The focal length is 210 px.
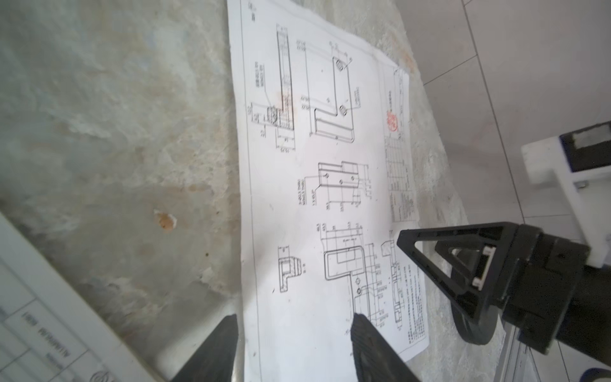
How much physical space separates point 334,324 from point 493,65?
14.75 inches

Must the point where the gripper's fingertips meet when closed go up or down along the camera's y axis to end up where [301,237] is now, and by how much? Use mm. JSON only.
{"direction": "up", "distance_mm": 27}

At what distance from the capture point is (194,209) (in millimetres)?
114

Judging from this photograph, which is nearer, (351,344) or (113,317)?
(113,317)

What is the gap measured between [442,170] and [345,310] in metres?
0.238

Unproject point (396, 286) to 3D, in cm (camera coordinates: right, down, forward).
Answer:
(9.6, 7.6, 20.3)

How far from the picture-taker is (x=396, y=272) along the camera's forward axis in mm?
205

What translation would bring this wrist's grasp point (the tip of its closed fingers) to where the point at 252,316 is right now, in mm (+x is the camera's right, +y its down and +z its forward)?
(-25, 12, 30)

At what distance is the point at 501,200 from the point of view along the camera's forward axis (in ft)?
1.121

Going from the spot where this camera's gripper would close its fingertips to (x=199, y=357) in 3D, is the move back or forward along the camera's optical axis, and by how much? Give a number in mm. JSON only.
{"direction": "back", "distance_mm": 27}

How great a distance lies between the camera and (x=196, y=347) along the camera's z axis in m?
0.107

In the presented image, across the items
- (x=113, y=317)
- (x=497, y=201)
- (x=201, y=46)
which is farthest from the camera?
(x=497, y=201)

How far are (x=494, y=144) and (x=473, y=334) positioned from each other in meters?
0.255

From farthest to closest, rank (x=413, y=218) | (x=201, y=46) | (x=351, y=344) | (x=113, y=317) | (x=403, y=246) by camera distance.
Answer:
(x=413, y=218) → (x=403, y=246) → (x=351, y=344) → (x=201, y=46) → (x=113, y=317)

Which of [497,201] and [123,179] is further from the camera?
[497,201]

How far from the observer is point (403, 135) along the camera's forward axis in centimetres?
24.2

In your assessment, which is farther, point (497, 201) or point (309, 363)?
point (497, 201)

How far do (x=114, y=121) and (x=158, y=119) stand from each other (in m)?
0.018

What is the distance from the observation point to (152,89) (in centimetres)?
10.9

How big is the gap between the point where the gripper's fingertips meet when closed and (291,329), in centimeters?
5.0

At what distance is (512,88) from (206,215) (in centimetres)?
40.7

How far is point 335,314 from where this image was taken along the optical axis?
15.8 cm

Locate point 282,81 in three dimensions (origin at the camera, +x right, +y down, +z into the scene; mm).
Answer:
(-11, -81, 154)

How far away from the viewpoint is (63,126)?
89mm

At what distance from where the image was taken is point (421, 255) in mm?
191

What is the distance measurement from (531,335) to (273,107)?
0.712 feet

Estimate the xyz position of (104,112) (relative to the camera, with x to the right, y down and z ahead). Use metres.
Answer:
(-0.088, -0.038, 0.097)
